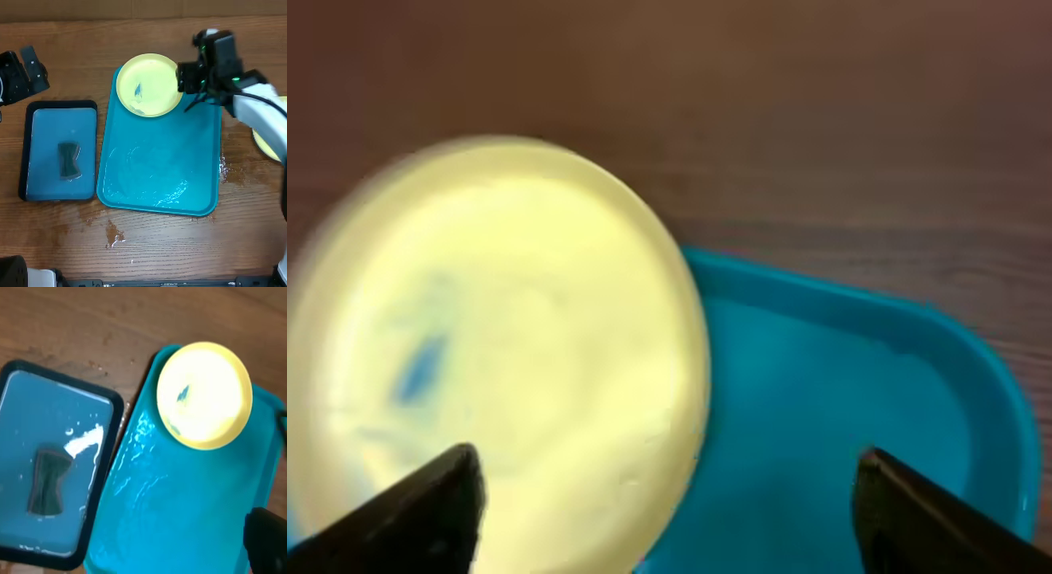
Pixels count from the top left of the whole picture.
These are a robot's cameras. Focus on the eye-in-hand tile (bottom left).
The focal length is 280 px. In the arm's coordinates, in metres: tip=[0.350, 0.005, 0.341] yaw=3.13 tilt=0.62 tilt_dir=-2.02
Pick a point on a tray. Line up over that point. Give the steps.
Tray: at (196, 514)
Going straight down, the gripper lands at: (45, 463)
Gap right in the picture ≈ 0.262 m
Gap up in the picture ≈ -0.092 m
Picture right, in the arm's axes = (cos(yaw), sin(yaw)) = (cos(3.13), sin(3.13)) = (-1.000, 0.012)
Picture up, in the arm's axes = (-sin(yaw), cos(yaw)) = (-0.012, -1.000)
Move = gap right × picture right + gap up × picture up = 0.262 × (-1.000, 0.012) + (-0.092) × (-0.012, -1.000) = (-0.261, 0.095) m
Target = tip + move = (0.350, 0.005) + (-0.261, 0.095) = (0.089, 0.100) m
Length of the move = √((-0.261)² + 0.095²) = 0.278 m
Lined up to begin with (within 0.02 m)? 0.278 ≥ 0.02, so no
